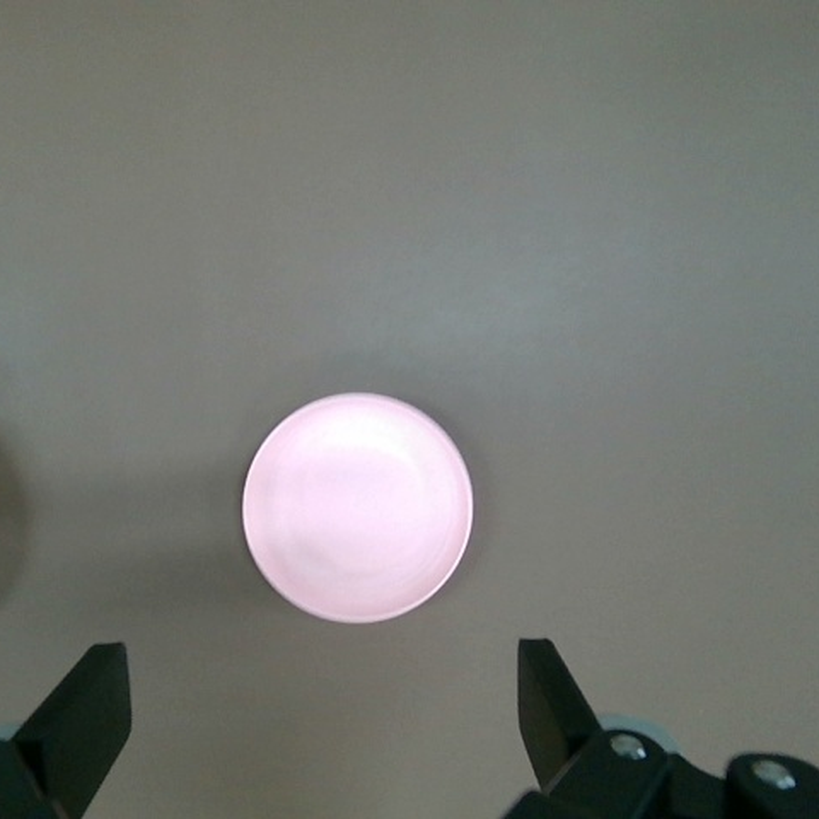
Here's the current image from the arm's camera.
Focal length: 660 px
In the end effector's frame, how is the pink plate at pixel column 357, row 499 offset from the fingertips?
right 0.6 centimetres; down 6.6 centimetres; forward 41.8 centimetres
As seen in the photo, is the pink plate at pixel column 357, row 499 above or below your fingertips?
above
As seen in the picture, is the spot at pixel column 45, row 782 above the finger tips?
no
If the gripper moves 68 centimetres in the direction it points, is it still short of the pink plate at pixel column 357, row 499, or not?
no
